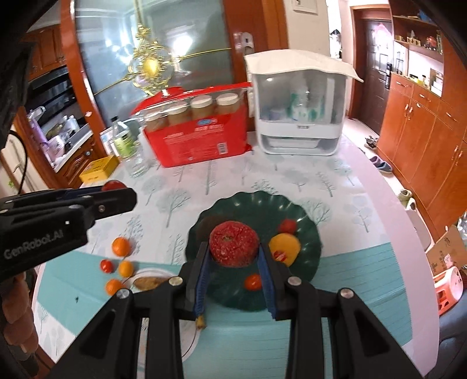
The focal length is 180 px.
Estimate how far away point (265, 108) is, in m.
0.413
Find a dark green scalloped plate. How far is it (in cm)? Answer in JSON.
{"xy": [260, 209], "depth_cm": 36.5}
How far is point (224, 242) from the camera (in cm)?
10.8
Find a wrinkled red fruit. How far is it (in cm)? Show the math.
Location: (234, 244)
Opposite edges: (209, 244), (258, 244)
Apparent span = 258 - 209 = 49 px
Real span ≈ 3.2 cm
Distance = focal length × real span / apparent span = 180 × 3.2 / 49 = 11.8 cm
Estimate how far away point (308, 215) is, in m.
0.324
